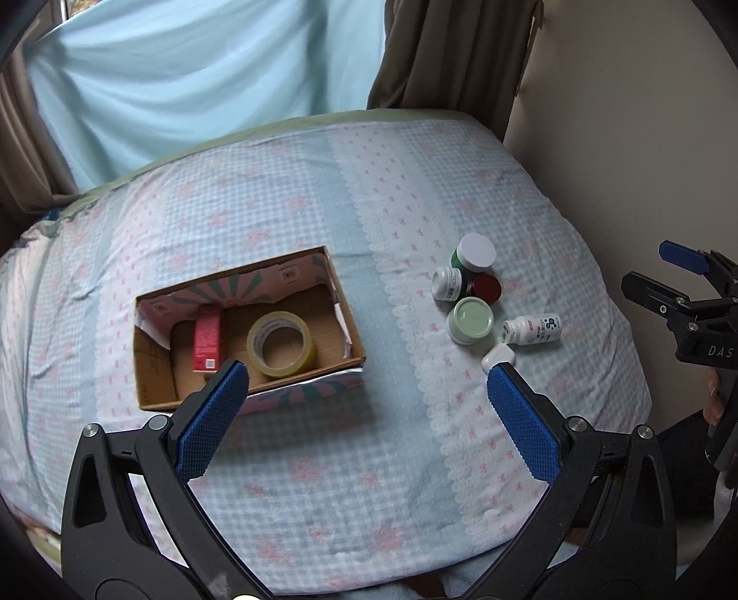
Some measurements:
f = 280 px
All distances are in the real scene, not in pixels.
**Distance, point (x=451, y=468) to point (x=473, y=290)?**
~282 mm.

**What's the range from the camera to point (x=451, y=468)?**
~334 mm.

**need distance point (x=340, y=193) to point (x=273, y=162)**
~198 mm.

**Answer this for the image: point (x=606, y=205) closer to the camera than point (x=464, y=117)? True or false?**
True.

